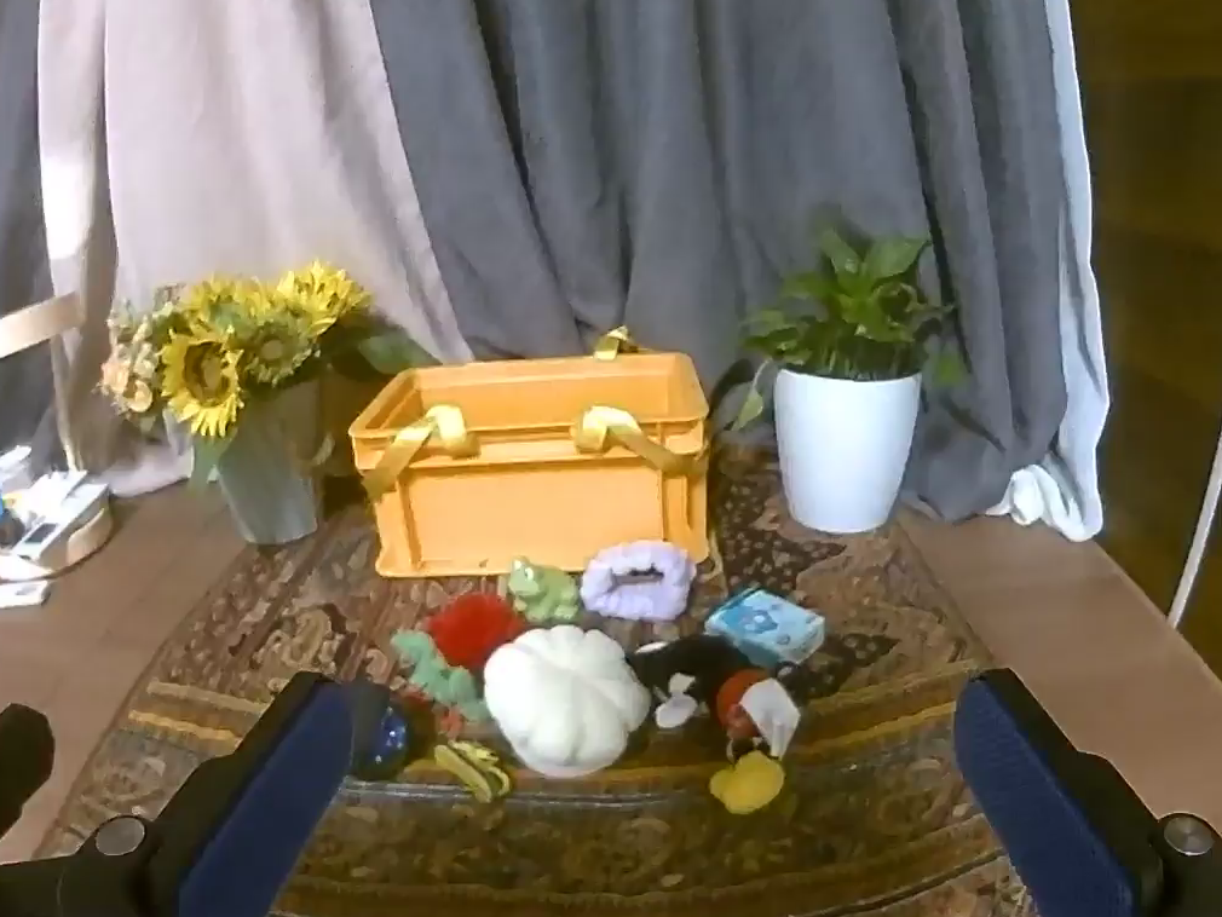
If the box drawn around the white potted plant is expanded until it covers the lilac plush seen at (635, 578) too, which vertical edge of the box stays where it was, the right or left one?
A: right
B: left
A
To touch the white potted plant and then the green frog, should the gripper travel to the left or right?
A: right
B: left
B
Which side of the sunflower vase is the inner side, facing the green frog, in the image, left or right?
A: left
B: right
B
Is the sign of range_to(the black-and-white plush seen at (702, 675)) minus range_to(the white potted plant) negative or positive?
A: positive
B: negative
B
If the two objects were slid sideways until they lined up along the camera's line of sight, which would block the other from view, the black-and-white plush seen at (702, 675) or the white potted plant?
A: the black-and-white plush
B: the white potted plant
A
In top-left-origin pixel coordinates, is the y of the black-and-white plush seen at (702, 675) minus the y of the white potted plant negative or positive?
A: positive
B: negative
A
